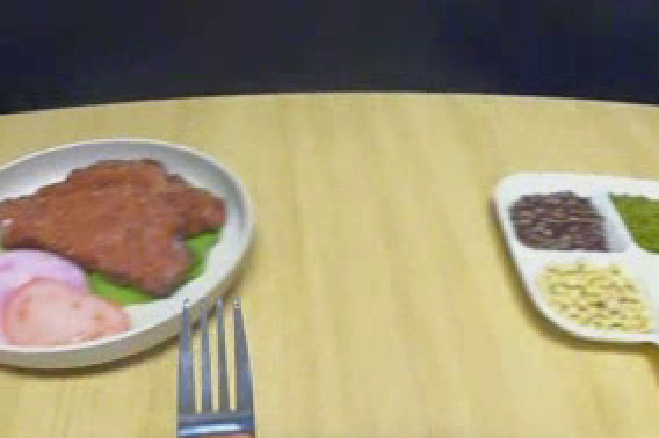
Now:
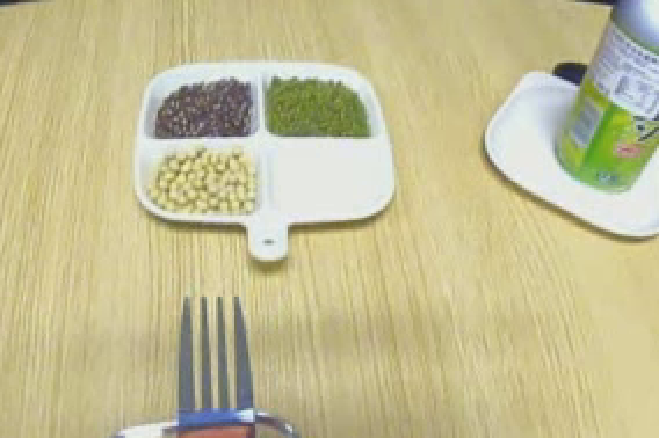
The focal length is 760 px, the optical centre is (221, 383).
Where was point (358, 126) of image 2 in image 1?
out of view
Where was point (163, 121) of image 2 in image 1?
[525, 231]
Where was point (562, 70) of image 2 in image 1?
out of view
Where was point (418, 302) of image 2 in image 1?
out of view
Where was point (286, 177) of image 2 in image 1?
out of view
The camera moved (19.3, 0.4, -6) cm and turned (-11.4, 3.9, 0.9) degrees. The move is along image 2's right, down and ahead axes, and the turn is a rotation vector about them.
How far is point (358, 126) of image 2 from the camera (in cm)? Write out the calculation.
Same point in image 1: out of view, so can't triangulate
Depth by eye ≈ 46.3 cm
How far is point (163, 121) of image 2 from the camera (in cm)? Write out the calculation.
Same point in image 1: (525, 231)
Lens distortion: too large to triangulate
Depth by eye ≈ 47.6 cm
